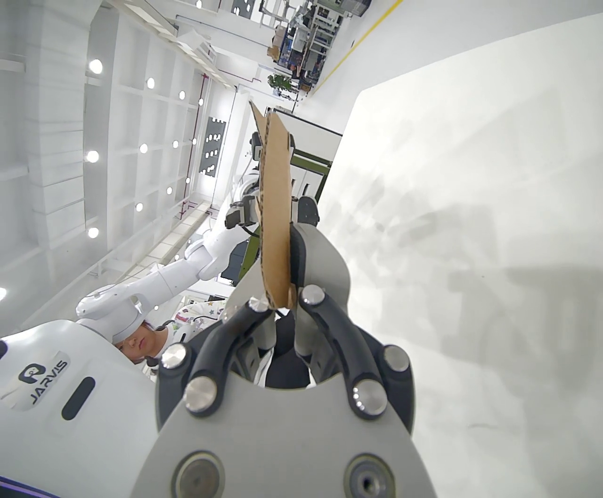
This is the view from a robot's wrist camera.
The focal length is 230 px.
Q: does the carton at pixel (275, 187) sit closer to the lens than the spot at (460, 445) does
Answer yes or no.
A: yes
